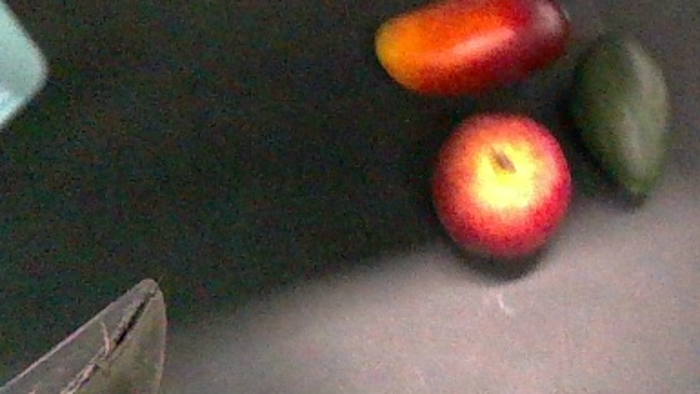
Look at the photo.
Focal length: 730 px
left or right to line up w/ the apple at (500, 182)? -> right
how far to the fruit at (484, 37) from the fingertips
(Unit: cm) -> about 36.5 cm
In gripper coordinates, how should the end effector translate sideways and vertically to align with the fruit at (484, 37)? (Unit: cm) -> right 4.2 cm, then down 9.5 cm
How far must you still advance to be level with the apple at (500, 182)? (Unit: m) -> about 0.248 m
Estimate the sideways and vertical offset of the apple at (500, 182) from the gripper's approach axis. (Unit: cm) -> right 4.3 cm, then down 13.7 cm
